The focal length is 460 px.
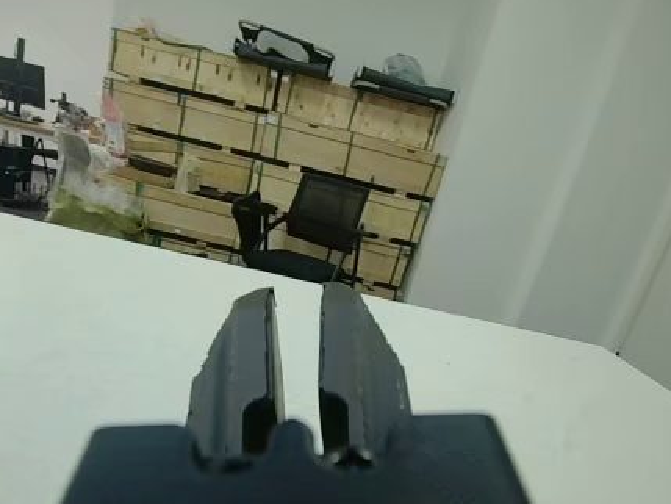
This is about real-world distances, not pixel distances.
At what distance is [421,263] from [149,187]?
179.9cm

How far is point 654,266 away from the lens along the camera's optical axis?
266.6cm

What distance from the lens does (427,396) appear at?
1.354 ft

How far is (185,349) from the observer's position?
381 millimetres

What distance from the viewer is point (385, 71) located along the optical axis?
3098 millimetres

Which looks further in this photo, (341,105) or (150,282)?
(341,105)

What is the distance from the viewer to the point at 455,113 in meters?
2.792

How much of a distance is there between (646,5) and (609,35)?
216mm

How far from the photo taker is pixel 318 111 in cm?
295.2

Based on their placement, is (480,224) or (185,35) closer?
(480,224)

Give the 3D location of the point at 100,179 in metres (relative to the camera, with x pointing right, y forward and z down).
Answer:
(-1.361, 2.691, -0.422)

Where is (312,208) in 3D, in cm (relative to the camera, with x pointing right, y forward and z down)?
(-13.6, 269.9, -24.1)

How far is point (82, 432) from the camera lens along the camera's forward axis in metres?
0.239

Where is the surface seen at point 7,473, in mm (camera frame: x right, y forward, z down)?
(-154, 196, 103)

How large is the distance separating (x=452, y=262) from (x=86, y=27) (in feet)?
9.636

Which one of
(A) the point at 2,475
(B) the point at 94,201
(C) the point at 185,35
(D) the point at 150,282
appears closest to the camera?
(A) the point at 2,475

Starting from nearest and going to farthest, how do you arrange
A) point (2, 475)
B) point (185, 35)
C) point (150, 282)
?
1. point (2, 475)
2. point (150, 282)
3. point (185, 35)

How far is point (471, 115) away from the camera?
267.3cm

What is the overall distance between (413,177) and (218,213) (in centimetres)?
124.8

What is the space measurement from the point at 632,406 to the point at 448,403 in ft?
0.902

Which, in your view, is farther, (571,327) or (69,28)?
(69,28)

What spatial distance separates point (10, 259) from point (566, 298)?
9.119ft

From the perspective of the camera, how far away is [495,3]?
262.3cm
